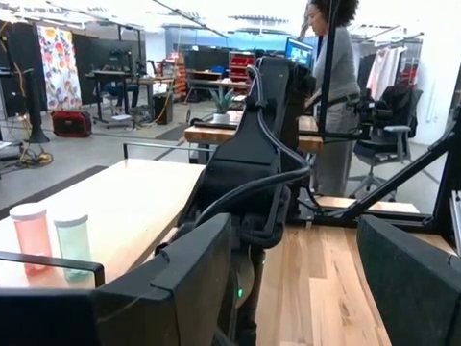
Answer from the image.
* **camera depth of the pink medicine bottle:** 26.6 cm
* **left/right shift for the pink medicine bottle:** 22.2 cm to the left
